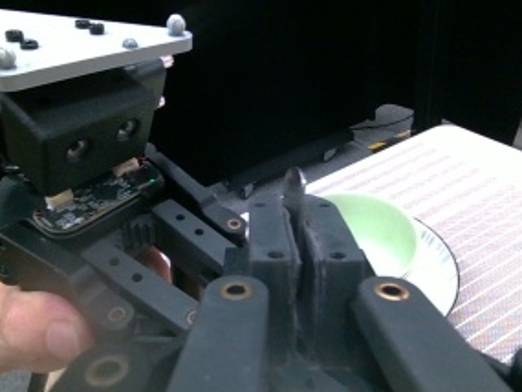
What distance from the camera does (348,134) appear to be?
5.599 ft

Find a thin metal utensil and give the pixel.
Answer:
(292, 182)

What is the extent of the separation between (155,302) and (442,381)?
8.6 centimetres

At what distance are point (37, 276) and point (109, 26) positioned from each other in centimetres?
8.4

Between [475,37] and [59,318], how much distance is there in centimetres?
151.6

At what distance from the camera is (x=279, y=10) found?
1297 mm

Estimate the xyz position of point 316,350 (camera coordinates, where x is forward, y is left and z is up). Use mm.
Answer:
(80, -11, -31)

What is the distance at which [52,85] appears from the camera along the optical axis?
11.8cm

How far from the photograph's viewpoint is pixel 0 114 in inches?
4.46

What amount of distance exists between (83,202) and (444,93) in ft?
5.34

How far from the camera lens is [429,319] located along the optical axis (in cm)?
6.2

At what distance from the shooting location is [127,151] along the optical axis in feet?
0.48

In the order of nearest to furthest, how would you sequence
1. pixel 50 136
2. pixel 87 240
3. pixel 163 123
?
pixel 50 136
pixel 87 240
pixel 163 123

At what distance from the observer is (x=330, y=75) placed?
1.51 m

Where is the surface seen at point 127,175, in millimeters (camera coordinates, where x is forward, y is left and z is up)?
(152, 51, 8)

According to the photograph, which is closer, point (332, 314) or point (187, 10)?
point (332, 314)

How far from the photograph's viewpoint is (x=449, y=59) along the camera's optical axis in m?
1.43

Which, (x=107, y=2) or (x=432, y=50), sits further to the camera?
(x=432, y=50)
